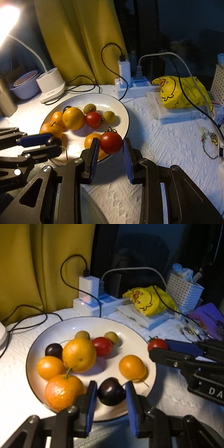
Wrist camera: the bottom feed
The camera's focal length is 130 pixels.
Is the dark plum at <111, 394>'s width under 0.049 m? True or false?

True

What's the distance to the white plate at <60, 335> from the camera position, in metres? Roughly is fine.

0.20 m

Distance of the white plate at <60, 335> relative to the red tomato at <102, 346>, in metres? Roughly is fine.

0.08 m

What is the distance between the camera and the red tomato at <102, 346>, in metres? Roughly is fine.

0.18 m

